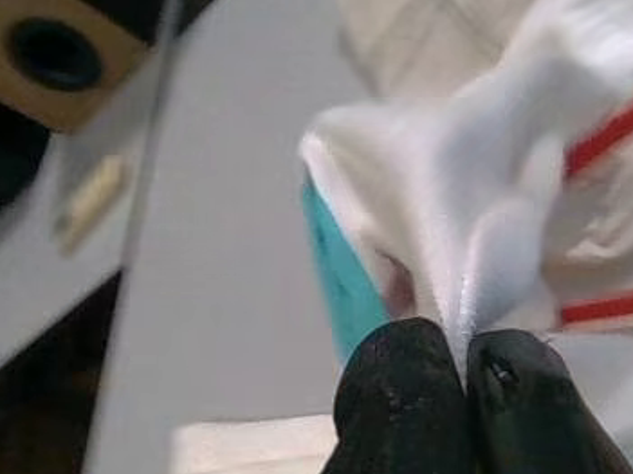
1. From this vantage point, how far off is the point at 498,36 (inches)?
13.7 inches
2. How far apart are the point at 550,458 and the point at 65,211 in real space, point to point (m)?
0.910 meters
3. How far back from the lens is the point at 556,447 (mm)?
62 millimeters
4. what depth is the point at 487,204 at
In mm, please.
112 millimeters
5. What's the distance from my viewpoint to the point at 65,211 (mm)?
912 millimeters
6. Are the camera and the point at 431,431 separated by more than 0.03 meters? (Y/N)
Y
